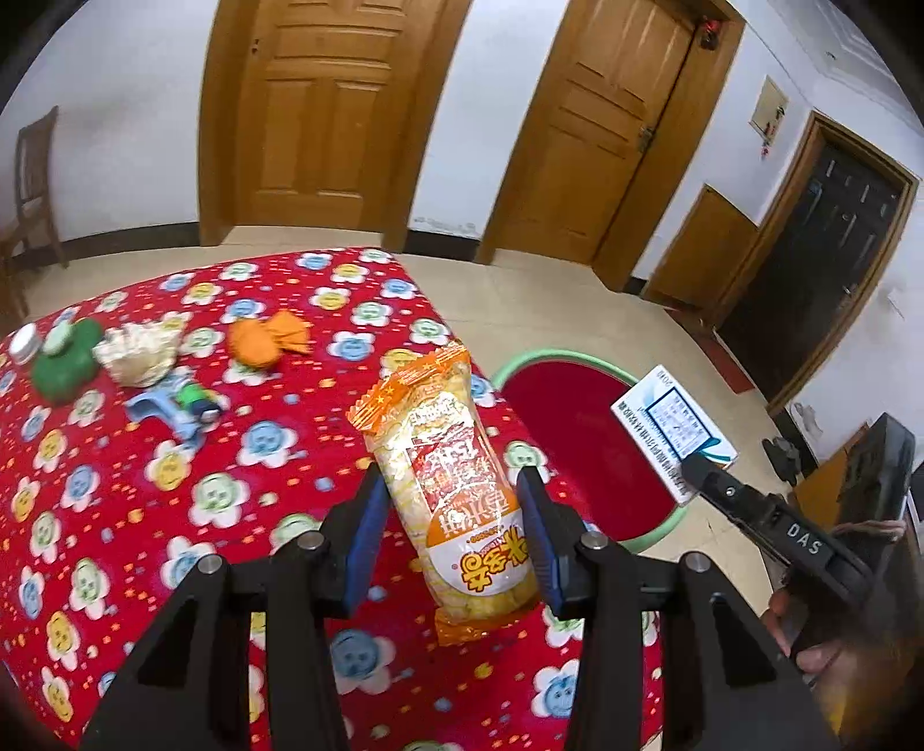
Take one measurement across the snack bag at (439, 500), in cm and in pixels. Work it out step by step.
Real size: about 3.6 cm
Opposite edges: (400, 517), (503, 475)
Size in the image = sqrt((503 - 400)^2 + (517 - 475)^2) = 111 px
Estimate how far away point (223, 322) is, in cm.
26.3
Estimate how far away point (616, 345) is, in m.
1.548
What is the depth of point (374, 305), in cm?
33.2
